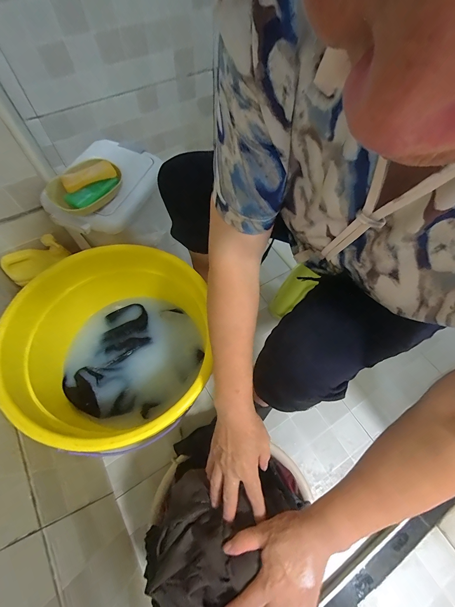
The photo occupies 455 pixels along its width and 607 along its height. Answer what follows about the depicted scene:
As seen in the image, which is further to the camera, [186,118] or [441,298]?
[186,118]

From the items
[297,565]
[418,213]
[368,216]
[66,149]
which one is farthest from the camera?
[66,149]

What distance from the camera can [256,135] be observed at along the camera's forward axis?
0.797 feet

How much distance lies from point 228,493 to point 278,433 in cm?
35.8

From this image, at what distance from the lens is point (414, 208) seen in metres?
0.216

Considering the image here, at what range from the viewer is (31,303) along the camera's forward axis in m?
0.491

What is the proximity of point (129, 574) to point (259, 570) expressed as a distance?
34.3 centimetres

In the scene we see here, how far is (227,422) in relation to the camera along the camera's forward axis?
36.5 cm

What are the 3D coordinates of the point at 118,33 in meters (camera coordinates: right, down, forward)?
(-0.317, -0.783, 0.775)

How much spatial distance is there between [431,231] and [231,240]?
0.654 feet

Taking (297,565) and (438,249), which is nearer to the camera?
(438,249)

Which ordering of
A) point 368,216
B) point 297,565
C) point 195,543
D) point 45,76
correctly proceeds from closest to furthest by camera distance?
1. point 368,216
2. point 297,565
3. point 195,543
4. point 45,76

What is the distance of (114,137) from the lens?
3.186ft

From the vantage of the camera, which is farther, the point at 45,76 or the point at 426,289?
the point at 45,76

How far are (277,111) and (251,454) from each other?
391mm

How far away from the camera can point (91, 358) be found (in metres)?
0.605

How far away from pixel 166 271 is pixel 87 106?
70.5cm

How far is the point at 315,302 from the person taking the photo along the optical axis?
39.4 cm

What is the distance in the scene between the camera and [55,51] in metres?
0.735

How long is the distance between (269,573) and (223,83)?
1.696ft

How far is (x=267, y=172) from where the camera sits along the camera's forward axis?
266 millimetres

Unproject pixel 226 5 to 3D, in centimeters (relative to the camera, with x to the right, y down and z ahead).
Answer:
(-0.1, -20.7, 18.6)

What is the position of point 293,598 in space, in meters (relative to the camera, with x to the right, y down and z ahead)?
(0.076, 0.340, 0.309)
